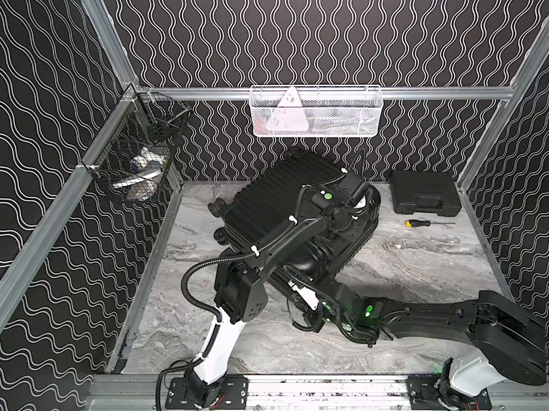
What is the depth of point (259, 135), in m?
0.930
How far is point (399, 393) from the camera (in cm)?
77.0
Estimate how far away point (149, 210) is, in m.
1.070
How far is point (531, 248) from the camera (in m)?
0.874
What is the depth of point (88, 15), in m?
0.768
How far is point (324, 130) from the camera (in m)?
0.919
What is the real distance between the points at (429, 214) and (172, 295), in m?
0.928
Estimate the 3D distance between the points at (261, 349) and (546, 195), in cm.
89.9
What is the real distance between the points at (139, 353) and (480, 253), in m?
1.098
